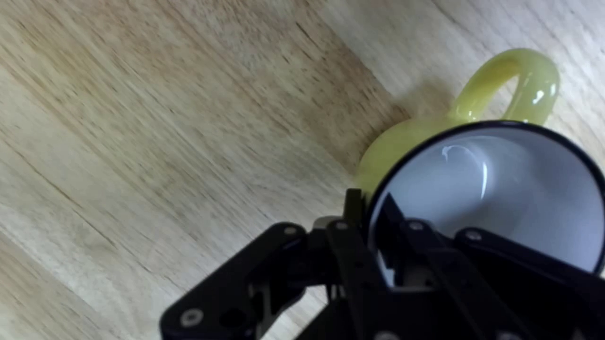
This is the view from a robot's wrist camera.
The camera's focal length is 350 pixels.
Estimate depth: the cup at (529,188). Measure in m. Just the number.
0.18
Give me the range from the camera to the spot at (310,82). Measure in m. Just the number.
0.21
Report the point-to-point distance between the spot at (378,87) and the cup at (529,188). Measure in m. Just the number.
0.10
